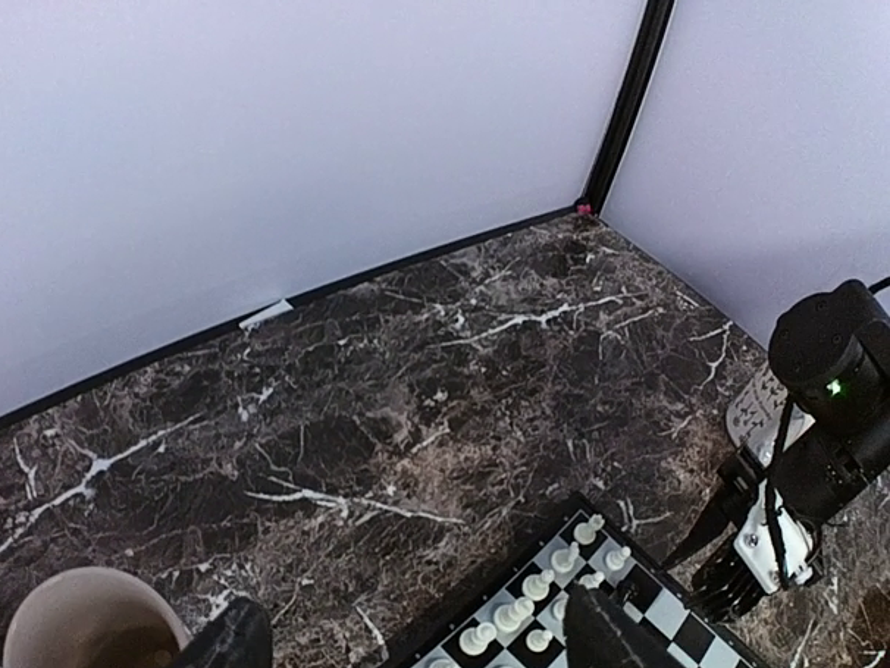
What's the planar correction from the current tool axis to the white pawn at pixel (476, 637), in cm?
right by 4.2cm; down by 20.0cm
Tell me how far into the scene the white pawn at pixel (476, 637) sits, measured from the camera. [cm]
29.1cm
